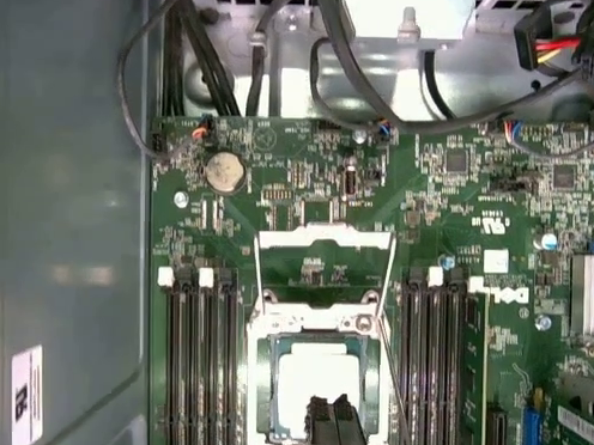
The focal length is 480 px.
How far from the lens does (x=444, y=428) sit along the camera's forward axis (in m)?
0.245

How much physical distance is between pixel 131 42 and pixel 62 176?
9.1cm

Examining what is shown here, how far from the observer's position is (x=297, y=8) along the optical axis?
265mm

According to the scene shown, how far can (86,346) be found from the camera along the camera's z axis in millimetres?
183

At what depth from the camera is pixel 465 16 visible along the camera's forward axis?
0.574ft

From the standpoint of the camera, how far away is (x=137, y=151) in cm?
24.2

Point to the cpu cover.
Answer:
[326,237]

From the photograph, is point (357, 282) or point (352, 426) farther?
point (357, 282)

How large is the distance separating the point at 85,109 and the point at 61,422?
114 mm

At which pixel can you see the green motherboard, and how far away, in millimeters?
[280, 182], 255 millimeters

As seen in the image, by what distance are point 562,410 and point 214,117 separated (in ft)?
0.743

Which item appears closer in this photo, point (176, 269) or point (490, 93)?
point (176, 269)

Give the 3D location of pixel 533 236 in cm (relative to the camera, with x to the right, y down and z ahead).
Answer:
(12.7, 0.7, 25.2)

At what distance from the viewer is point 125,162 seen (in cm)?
22.4

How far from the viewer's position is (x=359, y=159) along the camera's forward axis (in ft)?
0.835

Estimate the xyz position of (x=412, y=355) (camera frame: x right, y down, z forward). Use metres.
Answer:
(0.061, 0.071, 0.247)

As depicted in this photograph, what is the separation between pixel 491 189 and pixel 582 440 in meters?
0.127

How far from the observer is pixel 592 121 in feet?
0.819

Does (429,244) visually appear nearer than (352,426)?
No
